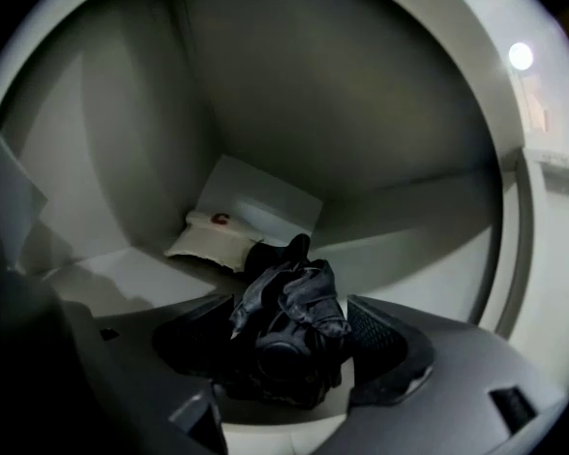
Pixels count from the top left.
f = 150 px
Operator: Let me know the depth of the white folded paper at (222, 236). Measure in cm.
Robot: Around 22.9 cm.
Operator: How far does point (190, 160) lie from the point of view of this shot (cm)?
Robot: It's about 22.2 cm away.
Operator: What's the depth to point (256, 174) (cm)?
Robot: Point (256, 174) sits about 34.1 cm away.
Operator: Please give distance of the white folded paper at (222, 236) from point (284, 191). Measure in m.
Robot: My estimate is 0.192 m.
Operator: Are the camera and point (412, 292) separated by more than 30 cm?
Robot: no
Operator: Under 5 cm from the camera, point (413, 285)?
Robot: no
